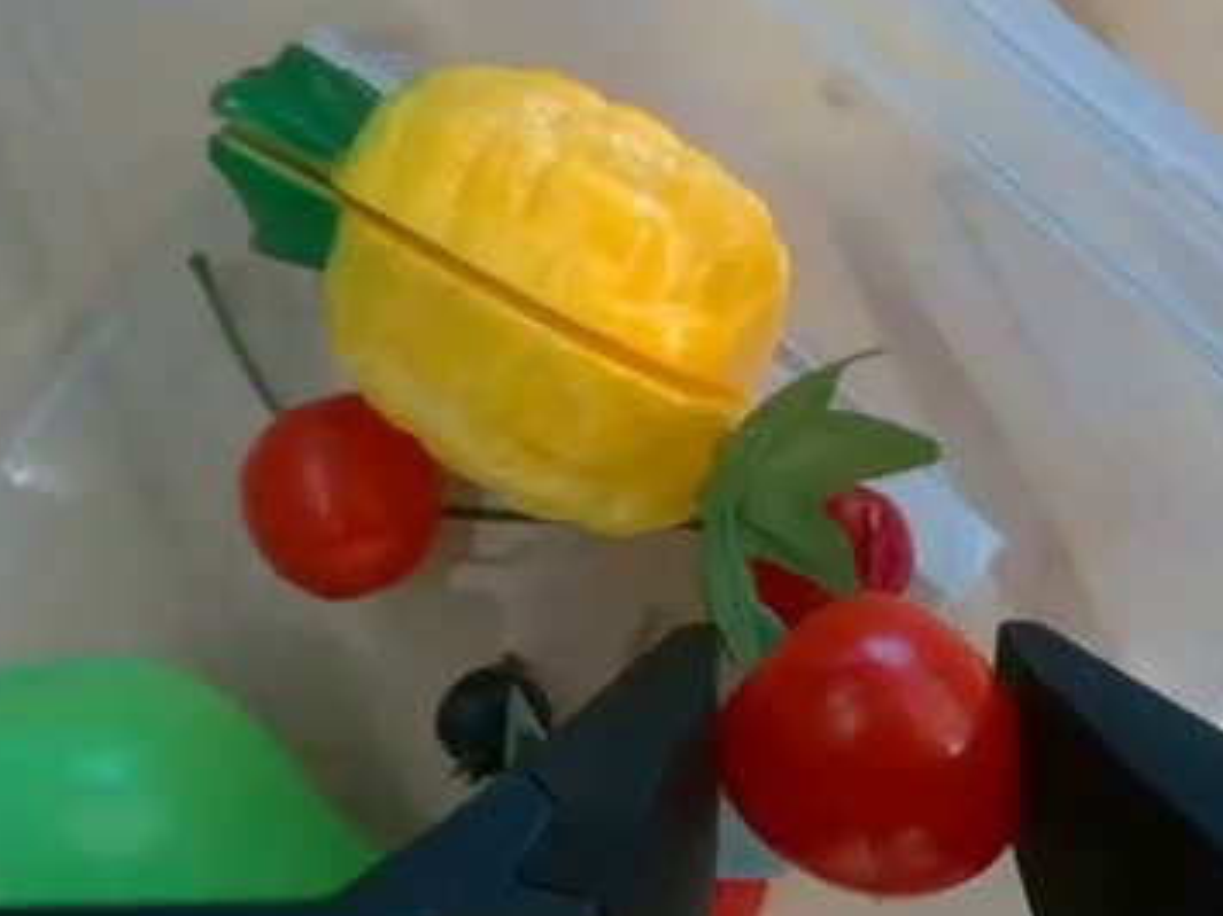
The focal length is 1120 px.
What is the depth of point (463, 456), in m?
0.13
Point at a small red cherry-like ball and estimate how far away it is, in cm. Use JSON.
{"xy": [339, 497], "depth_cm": 13.3}
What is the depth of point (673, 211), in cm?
12.1
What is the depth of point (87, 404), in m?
0.16
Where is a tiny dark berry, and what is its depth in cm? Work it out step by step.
Position in the image: (487, 707)
Edge pixels: (444, 747), (538, 689)
Size in pixels = sqrt((538 - 444)^2 + (747 - 689)^2) = 110 px
True size: about 1.5 cm
Distance from the camera = focal length * true size / size in pixels = 1120 * 1.5 / 110 = 15.3 cm
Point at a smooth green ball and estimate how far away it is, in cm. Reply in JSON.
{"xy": [94, 790], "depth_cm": 11.9}
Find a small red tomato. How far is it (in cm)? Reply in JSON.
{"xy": [873, 752], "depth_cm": 8.7}
